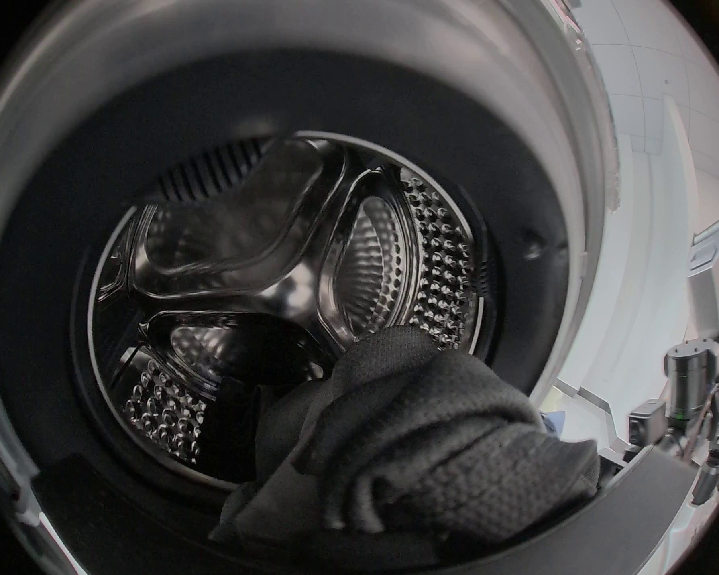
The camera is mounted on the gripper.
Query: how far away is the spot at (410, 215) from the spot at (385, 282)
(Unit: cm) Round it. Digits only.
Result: 14
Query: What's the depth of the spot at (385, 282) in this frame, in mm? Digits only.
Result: 413
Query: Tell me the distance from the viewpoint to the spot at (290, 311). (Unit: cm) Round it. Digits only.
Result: 32
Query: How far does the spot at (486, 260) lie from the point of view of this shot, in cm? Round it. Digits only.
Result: 14
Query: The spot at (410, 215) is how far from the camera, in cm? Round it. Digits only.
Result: 36
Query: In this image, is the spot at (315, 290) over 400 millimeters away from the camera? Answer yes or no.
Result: no
